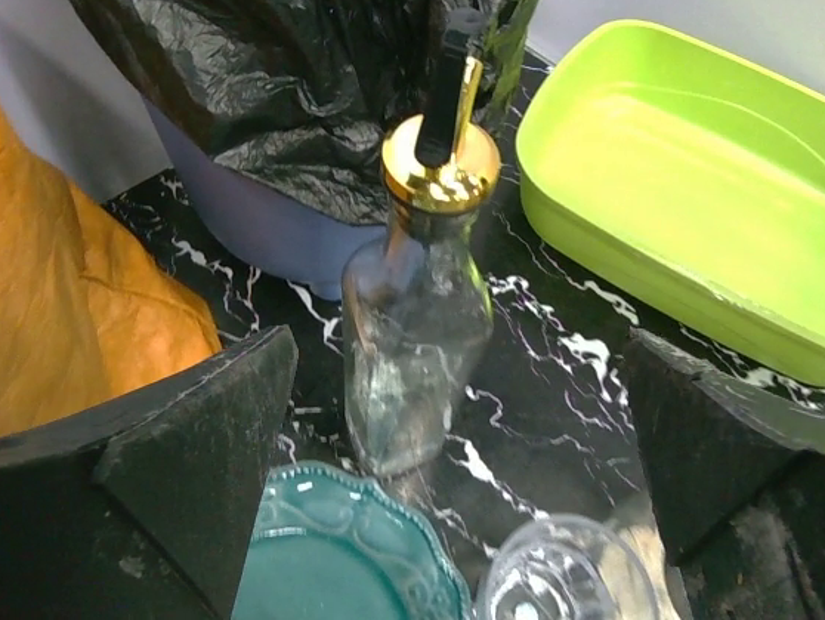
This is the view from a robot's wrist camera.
Query: In a left-right mirrored copy of this photo, which side shows the bag located at <280, 31>, right or left?
Result: right
Query: Splitting the image down the middle and listing items per half, on which half's list, left or right, does the bag located at <280, 31> not appear?
Result: right
